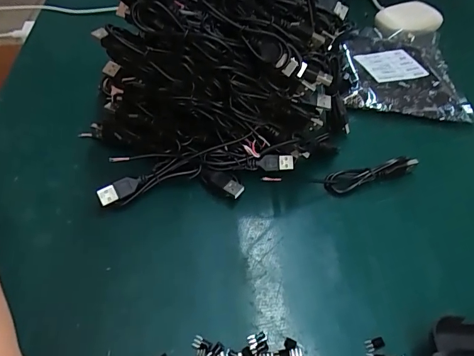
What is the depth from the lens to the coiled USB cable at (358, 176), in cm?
32.9
